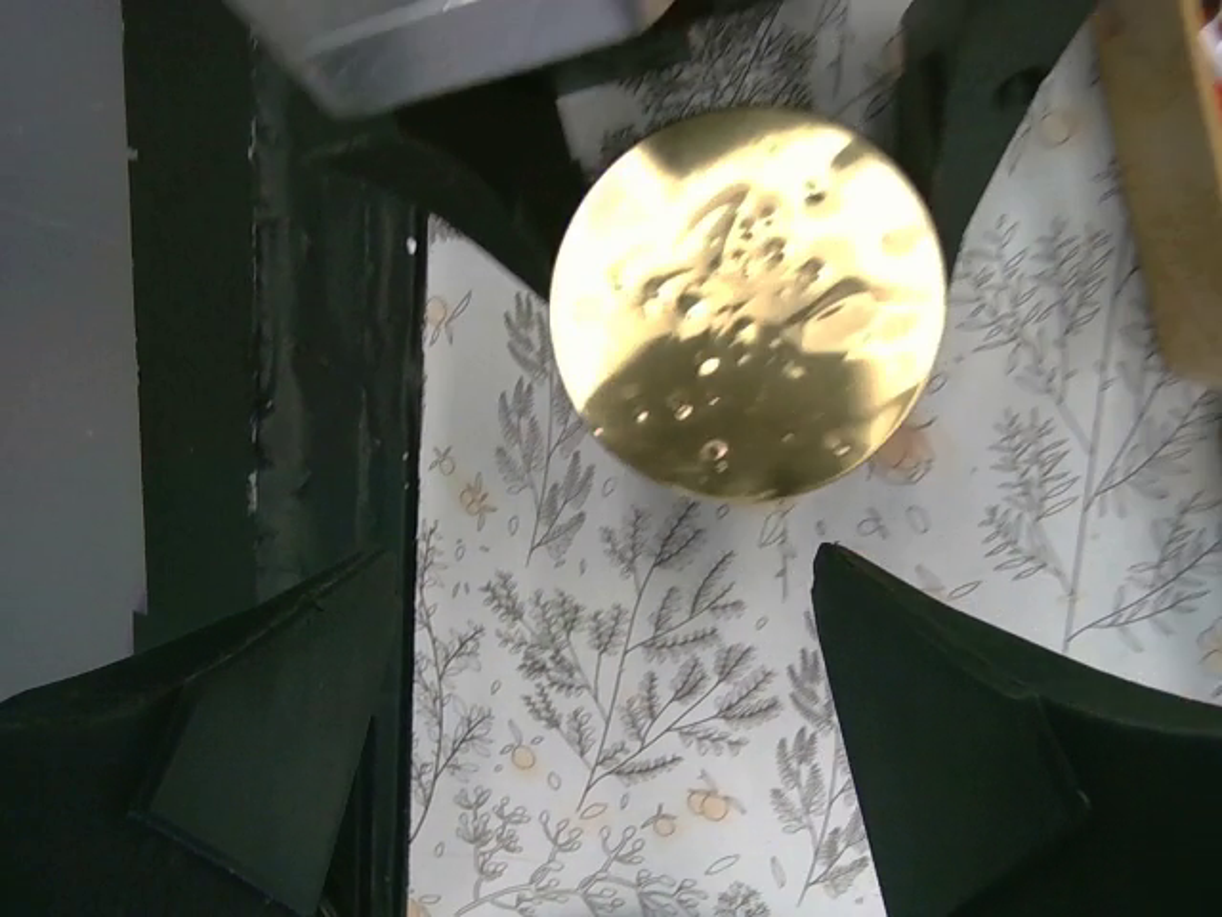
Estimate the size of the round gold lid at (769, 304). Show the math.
True size ≈ 8.1 cm
Edge pixels: (550, 304), (944, 304)
Size in the image = 944 - 550 = 394 px
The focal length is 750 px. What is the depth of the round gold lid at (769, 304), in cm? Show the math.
Depth = focal length * true size / size in the image = 750 * 8.1 / 394 = 15.4 cm
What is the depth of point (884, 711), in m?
0.110
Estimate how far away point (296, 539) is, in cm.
28.3
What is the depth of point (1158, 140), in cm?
16.4
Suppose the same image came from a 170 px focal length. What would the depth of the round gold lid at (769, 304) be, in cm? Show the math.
Depth = focal length * true size / size in the image = 170 * 8.1 / 394 = 3.5 cm
